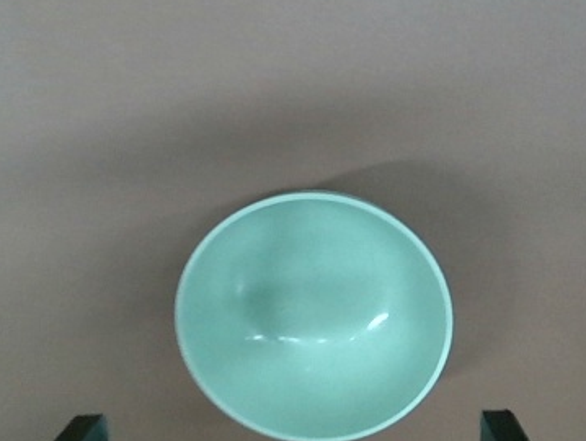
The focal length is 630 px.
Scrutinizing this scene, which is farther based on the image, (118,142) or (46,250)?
(46,250)

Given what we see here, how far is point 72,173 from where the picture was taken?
1.165ft

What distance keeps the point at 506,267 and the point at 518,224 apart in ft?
0.084

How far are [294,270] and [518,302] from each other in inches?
5.04

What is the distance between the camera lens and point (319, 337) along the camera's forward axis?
1.200 feet

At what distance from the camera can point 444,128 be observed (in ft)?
1.065

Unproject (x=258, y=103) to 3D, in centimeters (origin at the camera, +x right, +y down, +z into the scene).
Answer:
(-1.8, -6.1, 33.1)

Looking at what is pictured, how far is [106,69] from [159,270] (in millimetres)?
115

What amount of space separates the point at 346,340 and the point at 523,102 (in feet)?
0.536

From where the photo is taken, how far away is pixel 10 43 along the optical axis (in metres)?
0.335

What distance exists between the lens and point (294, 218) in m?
0.342

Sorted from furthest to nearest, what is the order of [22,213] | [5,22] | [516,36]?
[22,213], [5,22], [516,36]

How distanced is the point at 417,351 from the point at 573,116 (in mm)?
148

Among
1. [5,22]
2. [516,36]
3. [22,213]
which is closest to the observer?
[516,36]

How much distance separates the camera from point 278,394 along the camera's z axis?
35.1 centimetres

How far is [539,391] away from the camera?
36.9cm

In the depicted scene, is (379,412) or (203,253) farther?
(379,412)

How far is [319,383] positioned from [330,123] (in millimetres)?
144

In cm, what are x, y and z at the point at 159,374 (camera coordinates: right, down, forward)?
(-8.0, 9.3, 39.2)

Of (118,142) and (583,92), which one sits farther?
(118,142)

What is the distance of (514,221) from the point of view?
1.105 ft

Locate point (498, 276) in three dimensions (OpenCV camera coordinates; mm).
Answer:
(115, 32, 349)

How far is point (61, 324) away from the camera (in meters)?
0.387
